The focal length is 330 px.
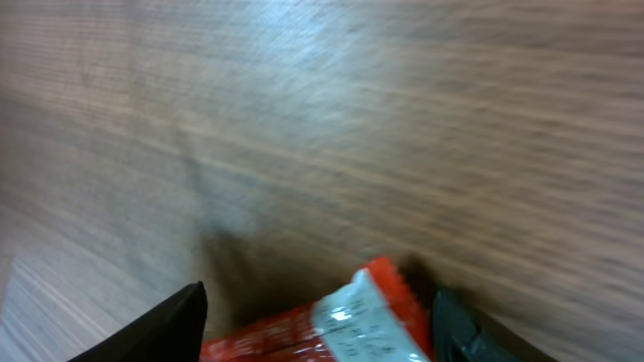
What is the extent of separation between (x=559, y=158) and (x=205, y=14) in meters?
0.122

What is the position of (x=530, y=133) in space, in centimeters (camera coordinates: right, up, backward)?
(5.0, 1.2, -8.0)

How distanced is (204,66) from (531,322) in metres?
0.135

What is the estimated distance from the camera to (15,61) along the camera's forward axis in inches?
7.79

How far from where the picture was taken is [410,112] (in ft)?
0.304

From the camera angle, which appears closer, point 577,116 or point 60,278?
point 577,116

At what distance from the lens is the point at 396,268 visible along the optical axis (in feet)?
0.341

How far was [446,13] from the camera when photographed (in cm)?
8.3

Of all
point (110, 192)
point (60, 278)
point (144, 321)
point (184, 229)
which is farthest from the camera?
point (60, 278)

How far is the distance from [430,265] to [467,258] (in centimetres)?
1.1

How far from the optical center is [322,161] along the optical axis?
0.358 feet

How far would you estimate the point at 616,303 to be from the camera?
7.9cm

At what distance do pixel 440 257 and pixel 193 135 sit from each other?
10.5cm

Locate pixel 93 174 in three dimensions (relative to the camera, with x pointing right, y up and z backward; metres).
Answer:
(-0.127, 0.003, -0.180)

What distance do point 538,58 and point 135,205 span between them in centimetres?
17.6

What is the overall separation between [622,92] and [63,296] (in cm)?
31.4

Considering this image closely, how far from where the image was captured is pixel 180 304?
0.255ft

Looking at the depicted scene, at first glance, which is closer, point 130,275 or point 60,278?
point 130,275

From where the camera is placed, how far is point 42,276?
244mm

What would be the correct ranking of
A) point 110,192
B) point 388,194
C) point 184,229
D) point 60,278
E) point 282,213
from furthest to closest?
point 60,278, point 110,192, point 184,229, point 282,213, point 388,194

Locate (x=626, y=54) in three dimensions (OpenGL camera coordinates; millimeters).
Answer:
(64, 27, -69)

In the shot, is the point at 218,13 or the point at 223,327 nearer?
the point at 218,13

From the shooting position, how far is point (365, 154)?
101 mm
